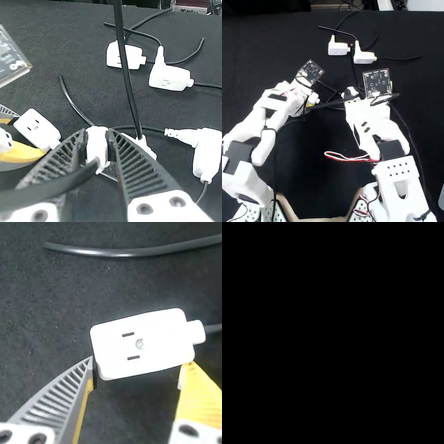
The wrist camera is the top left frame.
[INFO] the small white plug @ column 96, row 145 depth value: 12.2 centimetres
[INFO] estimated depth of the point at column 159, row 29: 33.0 centimetres
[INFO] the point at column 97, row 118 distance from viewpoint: 25.4 centimetres
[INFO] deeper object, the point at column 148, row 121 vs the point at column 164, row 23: The point at column 164, row 23
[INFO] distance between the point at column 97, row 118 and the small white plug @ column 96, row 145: 13.3 centimetres
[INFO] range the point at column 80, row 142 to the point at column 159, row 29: 27.4 centimetres
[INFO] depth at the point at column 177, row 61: 29.3 centimetres
